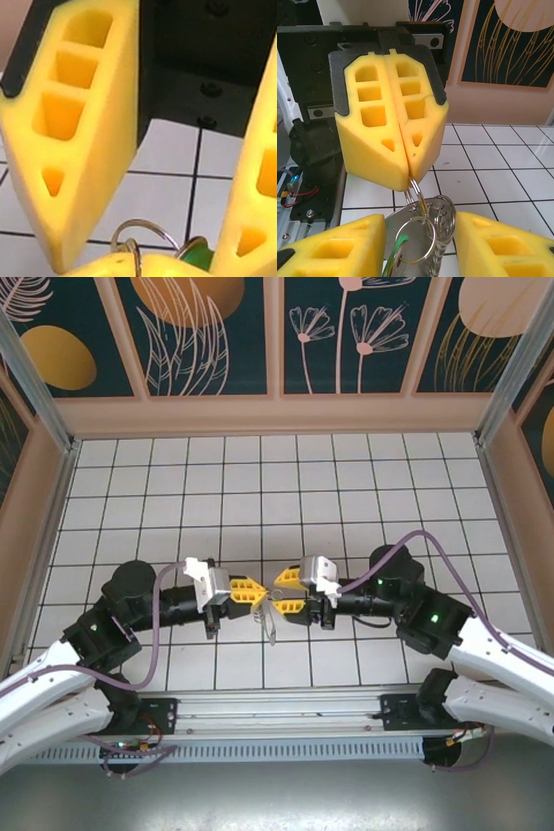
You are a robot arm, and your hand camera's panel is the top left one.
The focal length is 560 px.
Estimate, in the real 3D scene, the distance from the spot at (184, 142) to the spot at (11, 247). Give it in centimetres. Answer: 22.0 cm
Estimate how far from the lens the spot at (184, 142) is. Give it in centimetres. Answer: 62.5 cm
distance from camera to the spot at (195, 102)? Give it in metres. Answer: 0.176 m
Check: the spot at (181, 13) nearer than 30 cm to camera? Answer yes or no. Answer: yes
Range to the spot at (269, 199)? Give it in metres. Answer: 0.111 m
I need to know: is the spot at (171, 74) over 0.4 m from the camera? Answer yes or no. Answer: no
